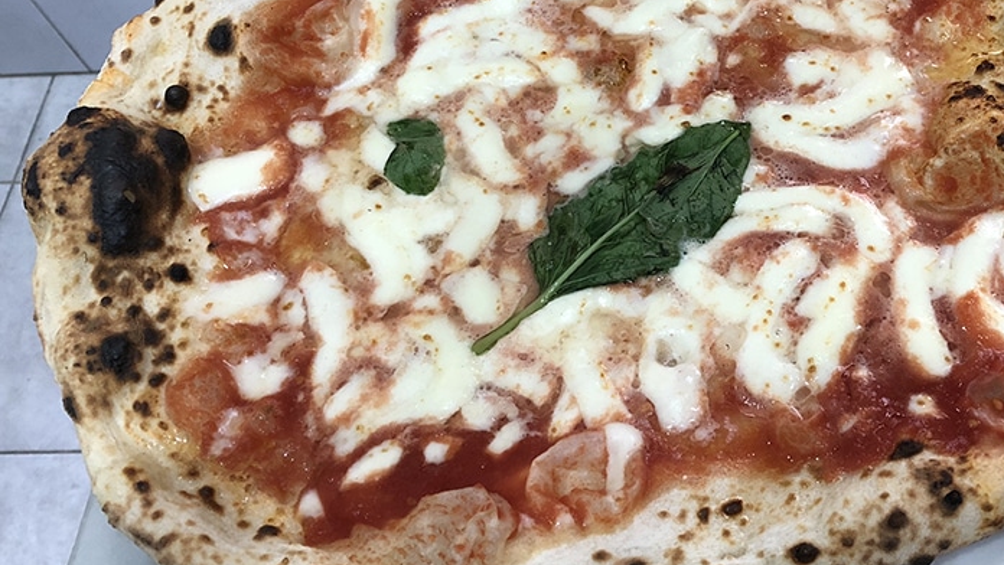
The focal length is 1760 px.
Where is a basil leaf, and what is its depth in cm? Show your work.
Pixel: (636, 216)
Opposite edges: (472, 346), (749, 139)
Size in the image = sqrt((749 - 472)^2 + (346 - 139)^2) = 346 px
Real size ≈ 10.4 cm
Depth = focal length * real size / size in the image = 1760 * 10.4 / 346 = 52.9 cm
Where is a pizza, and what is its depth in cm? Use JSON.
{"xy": [659, 221], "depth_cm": 52.4}
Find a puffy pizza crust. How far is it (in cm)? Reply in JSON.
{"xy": [721, 544], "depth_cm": 47.4}
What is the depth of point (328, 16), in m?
0.579
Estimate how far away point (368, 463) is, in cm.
49.6
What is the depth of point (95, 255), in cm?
51.5
